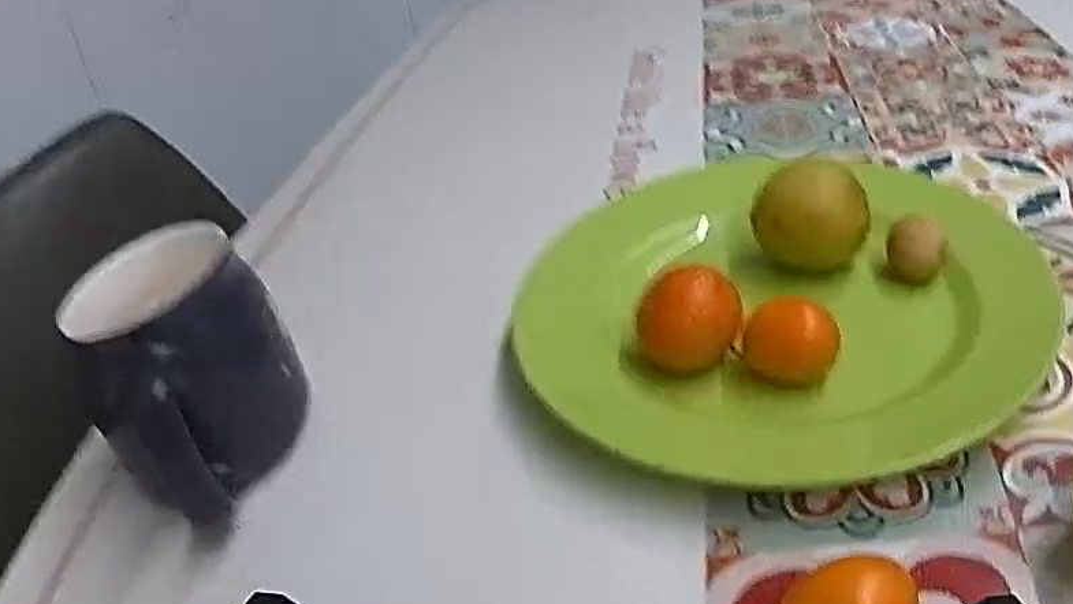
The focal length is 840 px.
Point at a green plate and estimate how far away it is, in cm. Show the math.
Position in the image: (934, 364)
Endpoints: (511, 324), (1062, 324)
Apparent size = 1062 - 511 = 551 px
Actual size ≈ 21.3 cm
Depth = focal length * actual size / apparent size = 840 * 21.3 / 551 = 32.5 cm
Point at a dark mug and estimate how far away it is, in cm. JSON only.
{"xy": [190, 371], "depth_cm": 27.1}
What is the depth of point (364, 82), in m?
1.645
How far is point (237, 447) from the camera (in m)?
0.295
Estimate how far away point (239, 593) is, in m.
0.268
